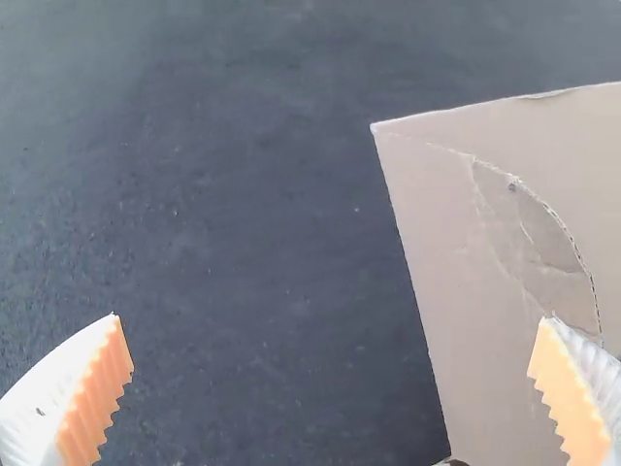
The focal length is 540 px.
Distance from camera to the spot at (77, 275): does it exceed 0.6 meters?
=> No.
